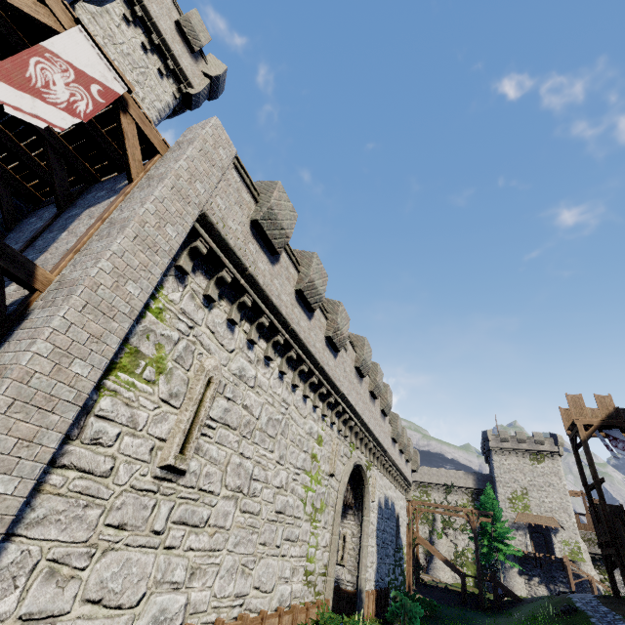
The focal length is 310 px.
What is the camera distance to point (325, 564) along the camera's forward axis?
40.3ft

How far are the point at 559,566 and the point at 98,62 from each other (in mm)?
67645

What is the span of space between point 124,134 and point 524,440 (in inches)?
2617

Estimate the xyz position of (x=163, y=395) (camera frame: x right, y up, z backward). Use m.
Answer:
(-3.00, -1.68, -6.29)

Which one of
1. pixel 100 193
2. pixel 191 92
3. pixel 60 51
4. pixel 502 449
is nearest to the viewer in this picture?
pixel 60 51

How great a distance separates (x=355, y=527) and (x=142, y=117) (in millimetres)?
20248

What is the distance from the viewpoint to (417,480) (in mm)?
58438

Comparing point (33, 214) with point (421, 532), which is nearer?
point (33, 214)

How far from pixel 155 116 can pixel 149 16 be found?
427 centimetres

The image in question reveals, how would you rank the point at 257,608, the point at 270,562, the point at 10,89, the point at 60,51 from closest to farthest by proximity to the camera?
the point at 10,89 → the point at 60,51 → the point at 257,608 → the point at 270,562

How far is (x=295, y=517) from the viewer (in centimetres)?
1056

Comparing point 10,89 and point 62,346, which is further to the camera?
point 10,89

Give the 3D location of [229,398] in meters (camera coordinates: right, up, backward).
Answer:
(-2.14, -2.24, -8.09)

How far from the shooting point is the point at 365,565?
16062 millimetres

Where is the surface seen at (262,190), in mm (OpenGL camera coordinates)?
(-1535, 3711, -9539)

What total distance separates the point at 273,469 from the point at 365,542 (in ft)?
35.8

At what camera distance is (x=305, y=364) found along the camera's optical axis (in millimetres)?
11398

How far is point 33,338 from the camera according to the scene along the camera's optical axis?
13.6ft

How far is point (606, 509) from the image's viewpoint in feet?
70.9

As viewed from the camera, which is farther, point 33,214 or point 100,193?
point 33,214

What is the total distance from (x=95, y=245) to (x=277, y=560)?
987cm

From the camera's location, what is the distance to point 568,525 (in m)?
45.8

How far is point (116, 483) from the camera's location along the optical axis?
530 centimetres
